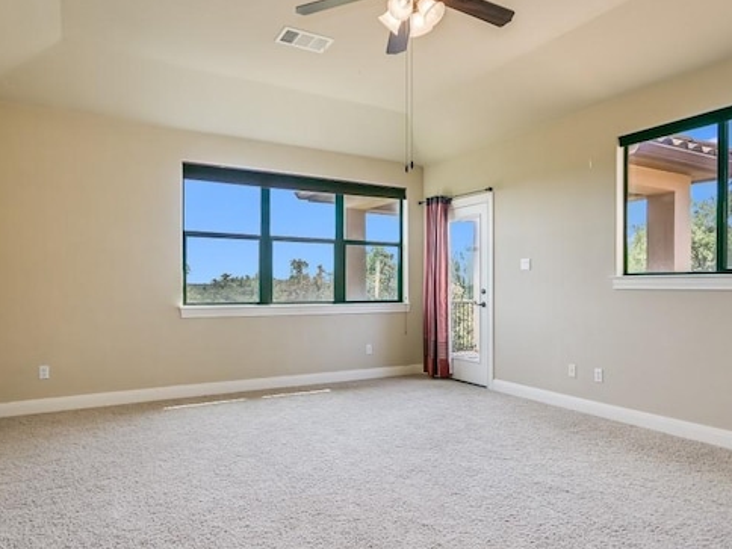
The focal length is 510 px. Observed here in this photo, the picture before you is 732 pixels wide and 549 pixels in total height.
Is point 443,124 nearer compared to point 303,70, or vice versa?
point 303,70

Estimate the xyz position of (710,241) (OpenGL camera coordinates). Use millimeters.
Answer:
(2554, 245, -3691)

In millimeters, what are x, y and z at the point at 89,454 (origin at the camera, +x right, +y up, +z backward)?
(-1848, -1210, -3454)

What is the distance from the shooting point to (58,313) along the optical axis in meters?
4.64

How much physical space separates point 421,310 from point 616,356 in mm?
2670

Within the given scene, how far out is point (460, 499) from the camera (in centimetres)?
267

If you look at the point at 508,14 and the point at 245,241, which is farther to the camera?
the point at 245,241

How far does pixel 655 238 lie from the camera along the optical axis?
13.4 feet

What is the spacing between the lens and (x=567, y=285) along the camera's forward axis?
15.3 feet

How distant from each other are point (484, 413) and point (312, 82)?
3.36 m

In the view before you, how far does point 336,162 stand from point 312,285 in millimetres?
1467

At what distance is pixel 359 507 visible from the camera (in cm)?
259

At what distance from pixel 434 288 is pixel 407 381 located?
117 centimetres

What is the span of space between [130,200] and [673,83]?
480 centimetres

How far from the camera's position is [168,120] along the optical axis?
5.01 m

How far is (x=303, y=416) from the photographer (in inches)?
172

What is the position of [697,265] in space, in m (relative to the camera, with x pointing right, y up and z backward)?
(2.51, 0.07, -3.77)

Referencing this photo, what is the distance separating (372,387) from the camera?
5.51 meters

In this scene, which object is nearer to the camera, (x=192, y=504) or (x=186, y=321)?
(x=192, y=504)

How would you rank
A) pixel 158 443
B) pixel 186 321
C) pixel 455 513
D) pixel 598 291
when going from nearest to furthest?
1. pixel 455 513
2. pixel 158 443
3. pixel 598 291
4. pixel 186 321

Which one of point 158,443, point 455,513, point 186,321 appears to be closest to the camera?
point 455,513

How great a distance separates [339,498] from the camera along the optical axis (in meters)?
2.71

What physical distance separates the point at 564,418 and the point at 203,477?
292 cm
